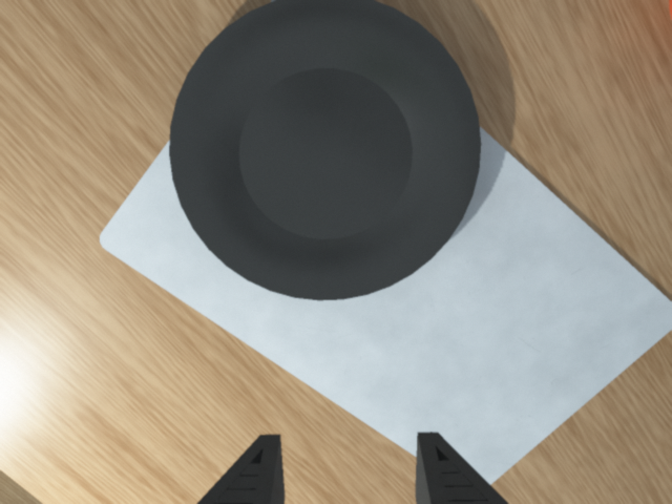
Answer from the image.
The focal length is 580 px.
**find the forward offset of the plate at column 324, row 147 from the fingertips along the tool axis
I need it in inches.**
11.8 in

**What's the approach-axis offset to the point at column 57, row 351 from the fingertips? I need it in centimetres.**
29.7 cm

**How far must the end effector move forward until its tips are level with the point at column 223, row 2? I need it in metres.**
0.304 m

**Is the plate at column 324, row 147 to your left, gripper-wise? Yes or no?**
yes

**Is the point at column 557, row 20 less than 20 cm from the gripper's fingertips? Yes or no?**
no

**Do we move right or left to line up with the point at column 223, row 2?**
left

